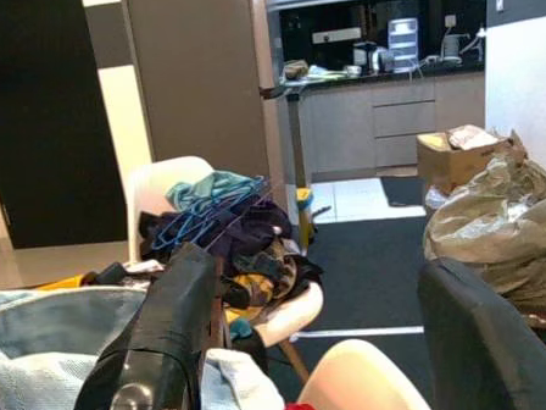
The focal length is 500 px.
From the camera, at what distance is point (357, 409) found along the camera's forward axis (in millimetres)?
395

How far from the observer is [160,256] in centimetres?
121.0

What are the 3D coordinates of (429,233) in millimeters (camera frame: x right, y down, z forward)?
(498, 92, 1567)

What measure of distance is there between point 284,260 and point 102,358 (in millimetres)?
1173

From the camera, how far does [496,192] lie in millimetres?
1603

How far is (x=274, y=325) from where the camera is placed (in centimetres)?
109.6

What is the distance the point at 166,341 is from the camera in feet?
0.227

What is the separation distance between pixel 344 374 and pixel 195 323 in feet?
1.182

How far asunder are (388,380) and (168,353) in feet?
1.106

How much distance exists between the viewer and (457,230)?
153.4cm

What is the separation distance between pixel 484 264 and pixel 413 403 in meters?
1.213

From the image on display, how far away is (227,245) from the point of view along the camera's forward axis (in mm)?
1147

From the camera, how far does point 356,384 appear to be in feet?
1.297

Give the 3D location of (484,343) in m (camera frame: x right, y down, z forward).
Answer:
(0.032, 0.021, 0.074)

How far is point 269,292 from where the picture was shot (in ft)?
3.664

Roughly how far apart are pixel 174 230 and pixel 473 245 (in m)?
0.863

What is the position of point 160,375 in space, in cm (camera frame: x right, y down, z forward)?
(-1.5, 2.2, 6.5)

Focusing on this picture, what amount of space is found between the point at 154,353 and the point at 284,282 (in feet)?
3.627
